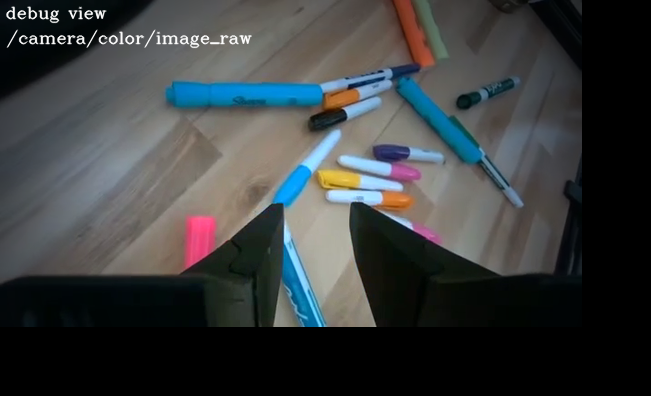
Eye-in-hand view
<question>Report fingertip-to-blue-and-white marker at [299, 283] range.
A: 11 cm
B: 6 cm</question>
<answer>A</answer>
